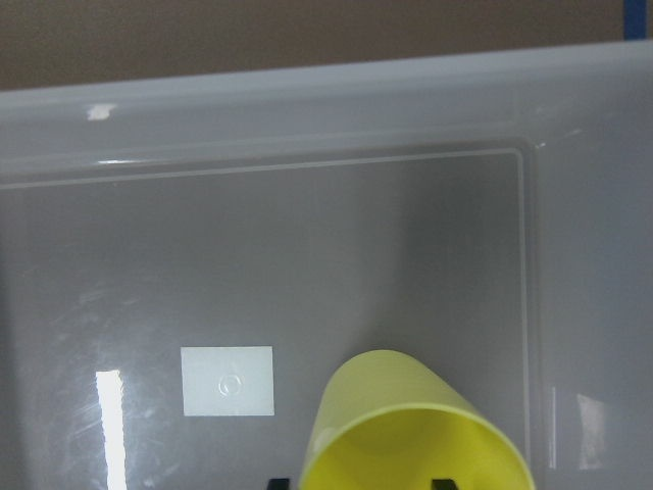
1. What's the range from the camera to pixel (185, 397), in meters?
0.234 meters
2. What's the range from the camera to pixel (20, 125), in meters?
0.141 meters
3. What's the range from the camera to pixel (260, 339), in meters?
0.230 meters
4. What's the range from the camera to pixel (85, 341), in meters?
0.233 meters
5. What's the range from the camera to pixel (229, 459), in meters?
0.237 meters
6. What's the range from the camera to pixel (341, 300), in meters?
0.227 meters
